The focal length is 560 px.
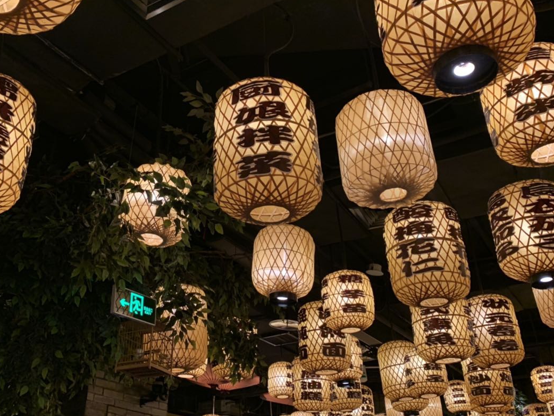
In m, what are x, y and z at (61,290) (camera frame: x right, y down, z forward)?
(-1.34, 0.51, 3.46)

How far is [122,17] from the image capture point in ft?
9.01

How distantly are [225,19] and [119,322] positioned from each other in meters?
2.28

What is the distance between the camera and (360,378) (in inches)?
237

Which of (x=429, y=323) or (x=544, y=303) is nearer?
(x=544, y=303)

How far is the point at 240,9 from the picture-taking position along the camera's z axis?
8.96 feet

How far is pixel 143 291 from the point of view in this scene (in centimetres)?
399

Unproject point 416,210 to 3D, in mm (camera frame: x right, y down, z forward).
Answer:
(811, 15, 3333)

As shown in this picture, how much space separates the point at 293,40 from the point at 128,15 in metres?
1.34

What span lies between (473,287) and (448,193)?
106 inches

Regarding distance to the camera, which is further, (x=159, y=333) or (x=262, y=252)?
(x=159, y=333)

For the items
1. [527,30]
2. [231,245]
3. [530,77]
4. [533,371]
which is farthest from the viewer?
[533,371]

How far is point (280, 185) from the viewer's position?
76.6 inches

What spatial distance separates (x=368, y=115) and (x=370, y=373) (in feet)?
31.3

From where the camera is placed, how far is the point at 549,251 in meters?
2.83

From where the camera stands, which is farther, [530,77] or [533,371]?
[533,371]

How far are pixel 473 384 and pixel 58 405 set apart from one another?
12.9 feet

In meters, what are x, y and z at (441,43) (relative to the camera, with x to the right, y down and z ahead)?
(0.42, -0.42, 1.43)

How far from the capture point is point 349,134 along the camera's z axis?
2390 mm

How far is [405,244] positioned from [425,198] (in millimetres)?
1419

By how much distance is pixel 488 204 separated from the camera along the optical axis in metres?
3.20

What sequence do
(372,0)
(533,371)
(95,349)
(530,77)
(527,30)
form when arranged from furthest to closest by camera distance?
1. (533,371)
2. (95,349)
3. (372,0)
4. (530,77)
5. (527,30)

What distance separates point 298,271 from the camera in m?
3.42
